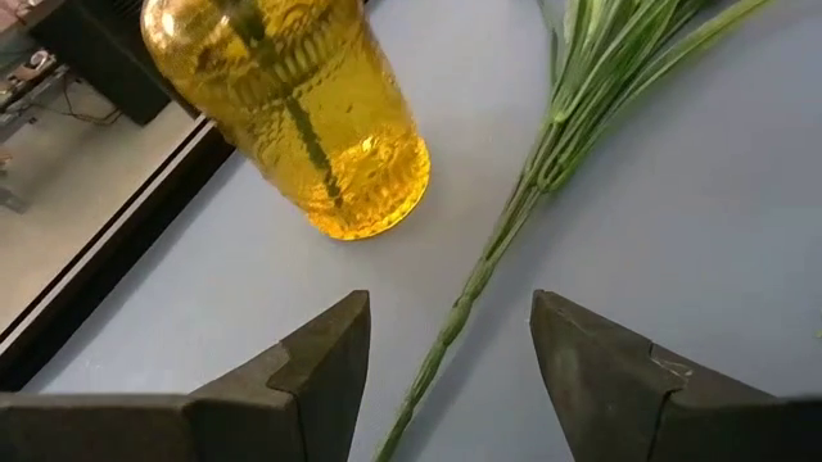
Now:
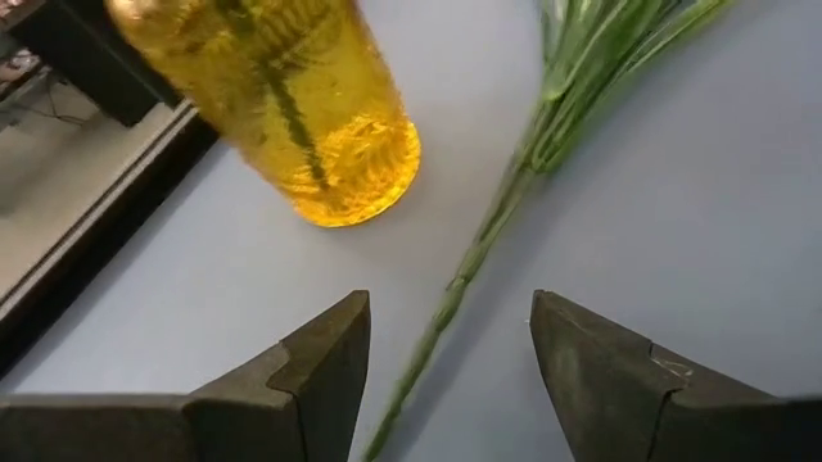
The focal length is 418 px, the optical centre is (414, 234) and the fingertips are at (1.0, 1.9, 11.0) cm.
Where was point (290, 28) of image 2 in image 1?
[309, 61]
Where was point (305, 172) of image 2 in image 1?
[320, 190]
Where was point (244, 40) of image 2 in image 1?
[266, 71]
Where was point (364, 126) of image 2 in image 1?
[377, 147]
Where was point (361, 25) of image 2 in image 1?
[376, 53]
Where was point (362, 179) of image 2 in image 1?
[375, 195]
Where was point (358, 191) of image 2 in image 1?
[371, 207]
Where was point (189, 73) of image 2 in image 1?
[213, 102]
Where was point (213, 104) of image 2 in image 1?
[235, 128]
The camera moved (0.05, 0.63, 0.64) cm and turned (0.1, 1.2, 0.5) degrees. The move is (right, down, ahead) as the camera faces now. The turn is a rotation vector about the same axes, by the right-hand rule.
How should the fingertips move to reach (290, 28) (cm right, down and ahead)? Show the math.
In image 1: (309, 61)
Lens distortion: small
Corrected for the turn = (309, 61) rotated by (-0.1, -1.2, -0.5) degrees = (298, 62)
Shift in y = 62 - 28 = 34 px
Pixels from centre = 62 - 234 = -172 px
Depth = (focal length · move down - pixels from centre · move ahead) / shift = (418 · 0.63 - (-172) · 0.64) / 34 = (263.34 - (-110.08)) / 34 = 373.42 / 34 = 11.0 cm
Right of the camera = (x - centre x) · depth / focal length = (290 - 414) · 11.0 / 418 = -3.3 cm
Down from the camera = (y - centre y) · depth / focal length = (28 - 234) · 11.0 / 418 = -5.4 cm
From the fingertips = (right, down, depth) - fingertips = (-3.3, -5.4, 11.0) - (1.0, 1.9, 11.0) = (-4.3, -7.3, 0.0) cm
Between the fingers? no
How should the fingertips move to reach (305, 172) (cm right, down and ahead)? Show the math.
In image 1: (320, 190)
Lens distortion: small
Corrected for the turn = (320, 190) rotated by (-0.1, -1.2, -0.5) degrees = (310, 191)
Shift in y = 191 - 172 = 19 px
Pixels from centre = 191 - 234 = -43 px
Depth = (focal length · move down - pixels from centre · move ahead) / shift = (418 · 0.63 - (-43) · 0.64) / 19 = (263.34 - (-27.52)) / 19 = 290.86 / 19 = 15.3 cm
Right of the camera = (x - centre x) · depth / focal length = (305 - 414) · 15.3 / 418 = -4.0 cm
Down from the camera = (y - centre y) · depth / focal length = (172 - 234) · 15.3 / 418 = -2.3 cm
From the fingertips = (right, down, depth) - fingertips = (-4.0, -2.3, 15.3) - (1.0, 1.9, 11.0) = (-5.0, -4.2, 4.3) cm
Between the fingers? no
